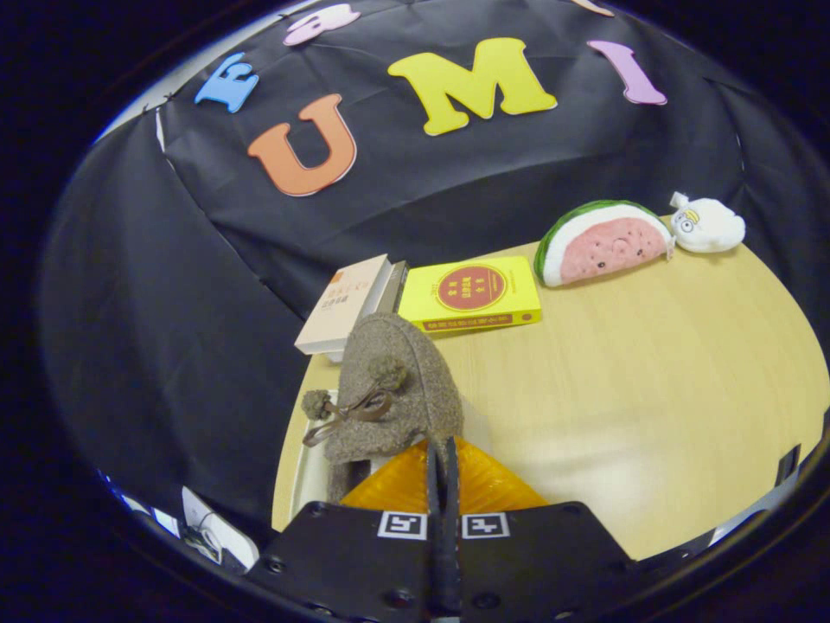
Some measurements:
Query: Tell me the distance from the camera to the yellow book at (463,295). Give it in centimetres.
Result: 53.2 centimetres
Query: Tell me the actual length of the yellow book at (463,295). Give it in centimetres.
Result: 27.1 centimetres
